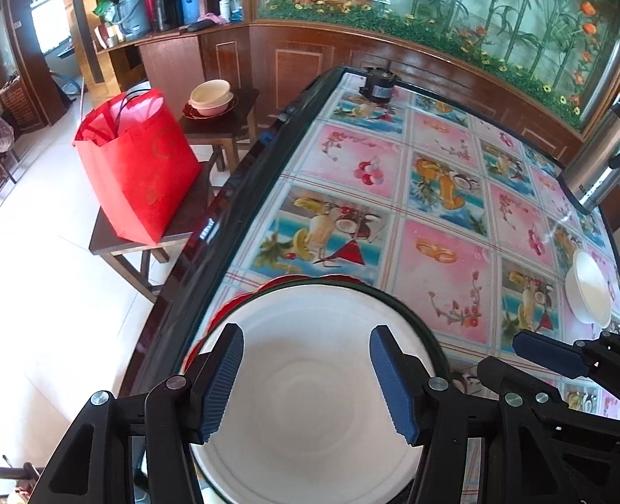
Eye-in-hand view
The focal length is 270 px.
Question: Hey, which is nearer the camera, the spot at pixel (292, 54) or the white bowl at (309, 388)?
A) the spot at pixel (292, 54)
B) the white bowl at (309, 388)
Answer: B

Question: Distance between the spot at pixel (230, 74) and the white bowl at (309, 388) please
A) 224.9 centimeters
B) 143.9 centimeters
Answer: B

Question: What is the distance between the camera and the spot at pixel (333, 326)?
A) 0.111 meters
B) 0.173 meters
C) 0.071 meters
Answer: B

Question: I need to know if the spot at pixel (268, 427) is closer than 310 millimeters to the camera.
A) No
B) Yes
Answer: B

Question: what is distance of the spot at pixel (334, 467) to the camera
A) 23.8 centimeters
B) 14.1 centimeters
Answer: B

